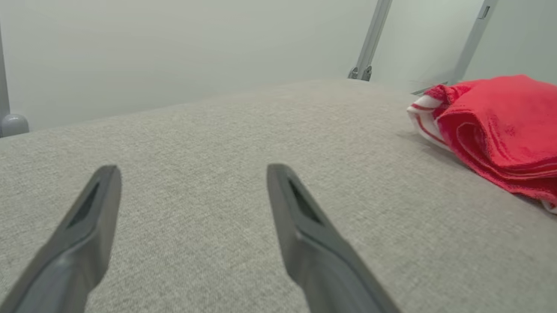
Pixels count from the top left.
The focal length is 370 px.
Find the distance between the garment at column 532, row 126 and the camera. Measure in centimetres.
33 centimetres
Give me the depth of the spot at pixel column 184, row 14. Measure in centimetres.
64 centimetres
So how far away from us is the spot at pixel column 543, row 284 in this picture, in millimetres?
230 millimetres
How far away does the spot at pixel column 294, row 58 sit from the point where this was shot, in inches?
37 inches
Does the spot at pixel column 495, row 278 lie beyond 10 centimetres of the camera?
yes
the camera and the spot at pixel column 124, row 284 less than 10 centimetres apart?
no
